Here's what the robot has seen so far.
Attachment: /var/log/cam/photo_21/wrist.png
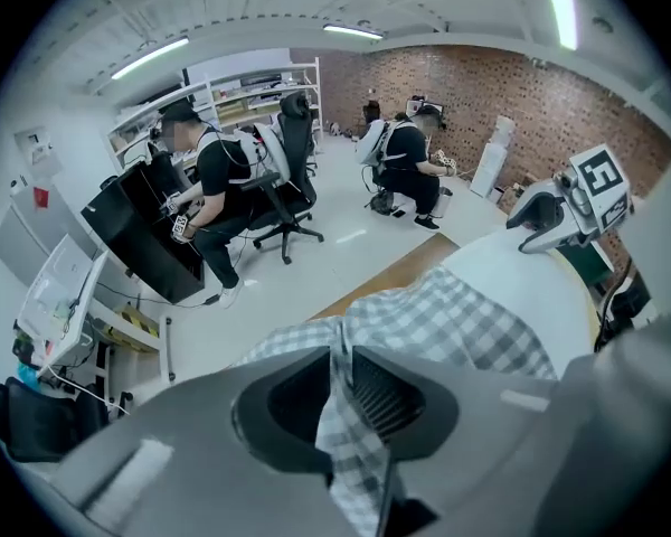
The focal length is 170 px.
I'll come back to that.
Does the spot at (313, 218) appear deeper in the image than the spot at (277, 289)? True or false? True.
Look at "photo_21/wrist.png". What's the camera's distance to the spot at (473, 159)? Roughly 6.9 ft.
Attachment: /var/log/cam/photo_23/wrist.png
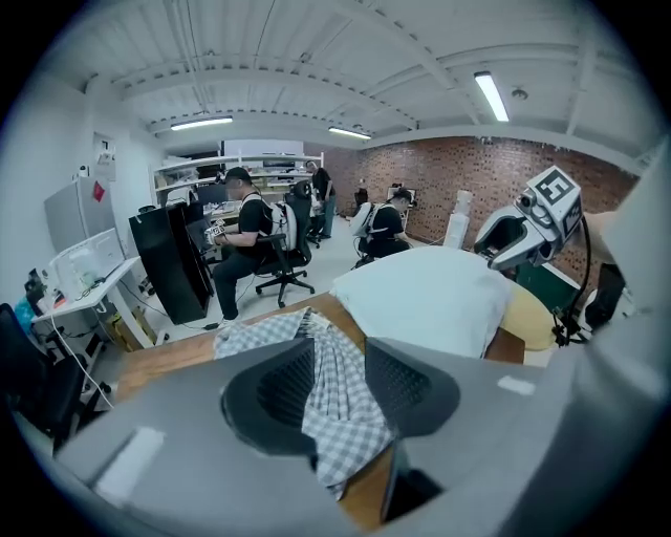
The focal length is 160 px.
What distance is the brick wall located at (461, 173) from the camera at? Roughly 8.1 ft.
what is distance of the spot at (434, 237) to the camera Roughly 10.5 ft.
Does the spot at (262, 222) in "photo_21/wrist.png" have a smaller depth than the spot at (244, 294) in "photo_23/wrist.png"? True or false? True.
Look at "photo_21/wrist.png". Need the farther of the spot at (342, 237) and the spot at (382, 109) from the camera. The spot at (382, 109).
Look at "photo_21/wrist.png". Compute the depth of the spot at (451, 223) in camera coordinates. Roughly 5.2 ft.
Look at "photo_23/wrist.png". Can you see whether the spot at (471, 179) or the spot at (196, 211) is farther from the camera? The spot at (471, 179).
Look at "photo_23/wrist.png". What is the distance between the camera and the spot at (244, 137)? Roughly 9.1 ft.
